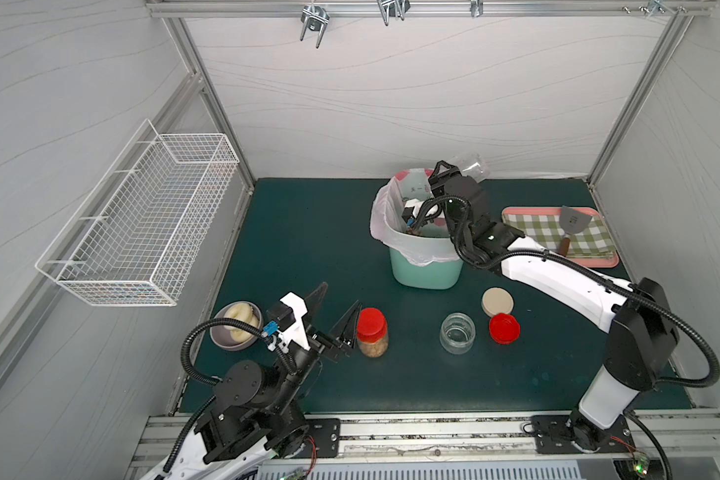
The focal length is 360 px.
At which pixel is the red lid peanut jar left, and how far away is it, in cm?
(371, 332), 77.3 cm
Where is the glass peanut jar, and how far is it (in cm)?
(458, 330), 90.4 cm
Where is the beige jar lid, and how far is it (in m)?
(496, 300), 0.942 m
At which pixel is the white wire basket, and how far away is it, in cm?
(146, 232), 70.2 cm
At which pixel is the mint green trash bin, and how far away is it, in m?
(445, 274), 0.933 m
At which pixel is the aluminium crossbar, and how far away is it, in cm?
(618, 6), 81.3 cm
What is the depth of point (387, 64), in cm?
94.9
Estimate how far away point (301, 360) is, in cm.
56.9
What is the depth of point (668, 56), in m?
0.92
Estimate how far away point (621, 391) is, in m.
0.54
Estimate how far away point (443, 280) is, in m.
0.96
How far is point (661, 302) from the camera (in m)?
0.48
